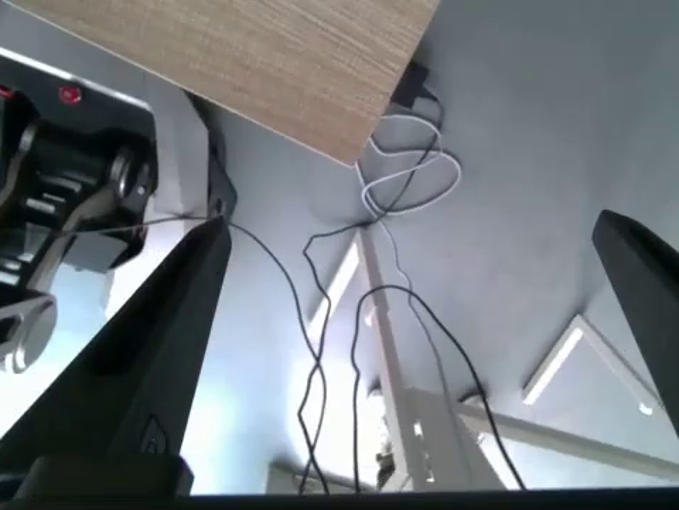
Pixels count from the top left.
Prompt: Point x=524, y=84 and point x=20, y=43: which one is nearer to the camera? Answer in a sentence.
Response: Point x=20, y=43 is closest.

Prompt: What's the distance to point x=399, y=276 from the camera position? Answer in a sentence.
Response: It's 49.4 in away.

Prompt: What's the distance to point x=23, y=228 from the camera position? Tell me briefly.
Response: Roughly 31.8 in.

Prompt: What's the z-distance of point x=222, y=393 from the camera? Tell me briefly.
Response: Somewhere near 54.8 in.

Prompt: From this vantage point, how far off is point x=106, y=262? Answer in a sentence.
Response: It's about 38.7 in away.

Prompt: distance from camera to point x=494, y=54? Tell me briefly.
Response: Approximately 40.4 in.

